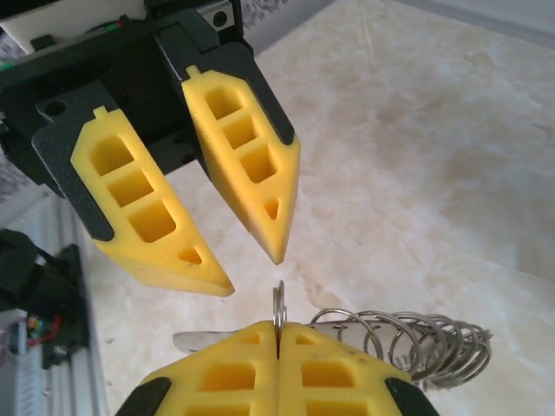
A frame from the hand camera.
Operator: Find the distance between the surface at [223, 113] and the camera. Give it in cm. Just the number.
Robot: 12
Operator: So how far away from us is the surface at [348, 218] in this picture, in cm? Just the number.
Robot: 41
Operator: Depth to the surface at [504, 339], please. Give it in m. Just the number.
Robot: 0.29
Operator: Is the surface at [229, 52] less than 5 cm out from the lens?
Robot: Nope
